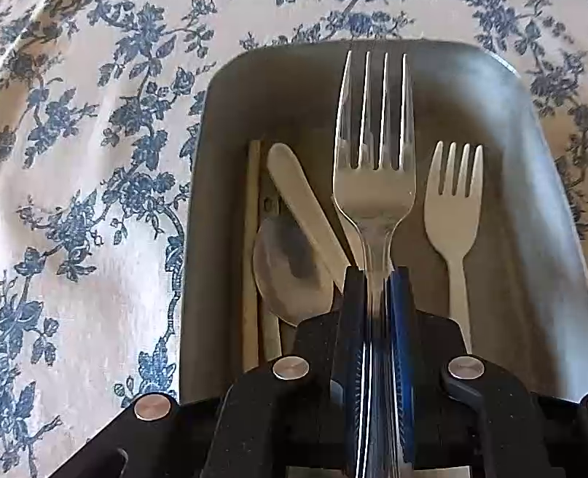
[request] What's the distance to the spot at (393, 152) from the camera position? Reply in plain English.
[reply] I'd say 14.7 centimeters.
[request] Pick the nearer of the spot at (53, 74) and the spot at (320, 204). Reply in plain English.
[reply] Looks like the spot at (320, 204).
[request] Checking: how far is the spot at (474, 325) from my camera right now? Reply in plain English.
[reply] 16.5 centimeters, roughly.
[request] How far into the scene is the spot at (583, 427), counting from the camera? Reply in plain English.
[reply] Around 6.0 centimeters.
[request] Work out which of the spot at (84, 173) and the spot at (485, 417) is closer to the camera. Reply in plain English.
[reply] The spot at (485, 417) is the nearer one.
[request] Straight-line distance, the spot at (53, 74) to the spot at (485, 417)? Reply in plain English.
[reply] Just about 29.8 centimeters.
